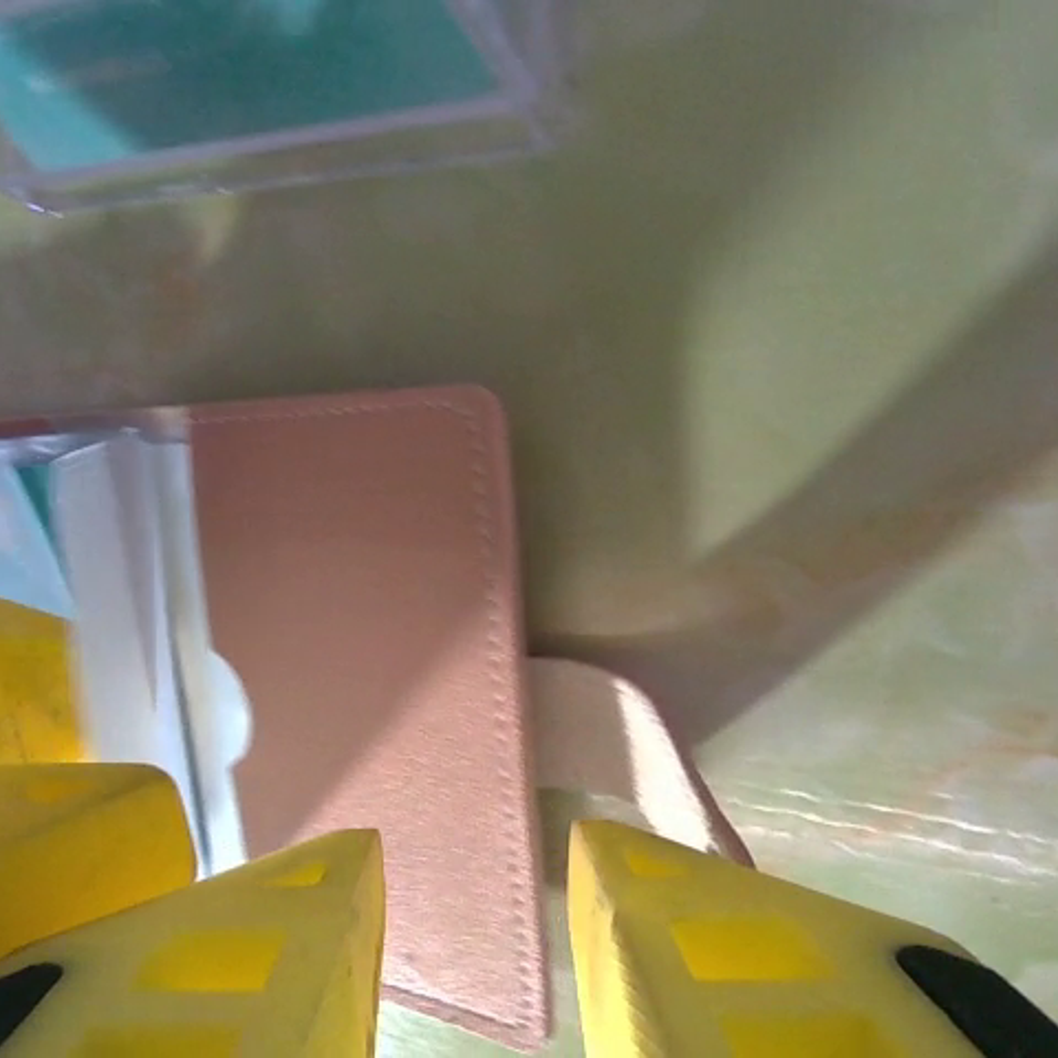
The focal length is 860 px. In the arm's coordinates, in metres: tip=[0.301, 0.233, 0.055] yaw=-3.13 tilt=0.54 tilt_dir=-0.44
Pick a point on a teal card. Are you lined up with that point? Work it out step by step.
Teal card: at (223, 67)
Spot straight below the gripper: (605, 720)
Gap right in the picture ~ -0.056 m
Gap up in the picture ~ 0.098 m
Picture right, in the arm's axes = (cos(yaw), sin(yaw)) = (cos(-3.13), sin(-3.13)) = (-1.000, -0.012)
Picture up, in the arm's axes = (-sin(yaw), cos(yaw)) = (0.012, -1.000)
Move = gap right * picture right + gap up * picture up = -0.056 * (-1.000, -0.012) + 0.098 * (0.012, -1.000) = (0.057, -0.097) m
Target = tip + move = (0.301, 0.233) + (0.057, -0.097) = (0.358, 0.136) m
Distance to move = sqrt(0.057**2 + (-0.097)**2) = 0.113 m
Lined up (within 0.02 m)? 0.113 >= 0.02, so no
